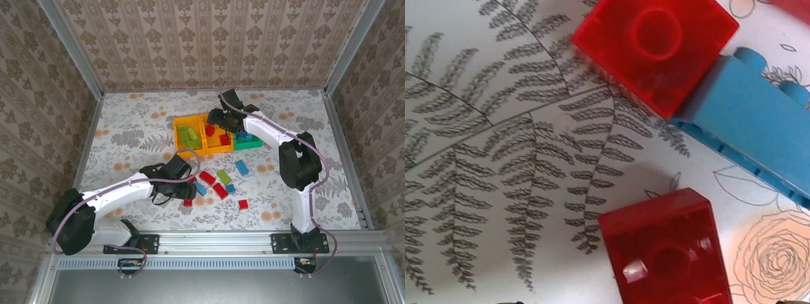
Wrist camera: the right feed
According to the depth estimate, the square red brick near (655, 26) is 10.2 centimetres from the camera.
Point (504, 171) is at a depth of 12.3 centimetres.
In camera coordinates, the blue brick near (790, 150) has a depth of 9.9 centimetres.
